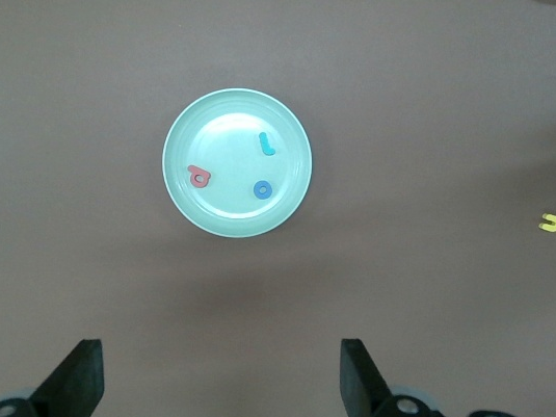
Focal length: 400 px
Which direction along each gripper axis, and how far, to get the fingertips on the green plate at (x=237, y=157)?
Left: 0.2 in, up: 3.2 in and forward: 15.5 in.

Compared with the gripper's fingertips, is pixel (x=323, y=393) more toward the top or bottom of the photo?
Bottom.

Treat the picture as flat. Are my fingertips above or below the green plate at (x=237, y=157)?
Below.

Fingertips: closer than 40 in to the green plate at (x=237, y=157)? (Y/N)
Y.

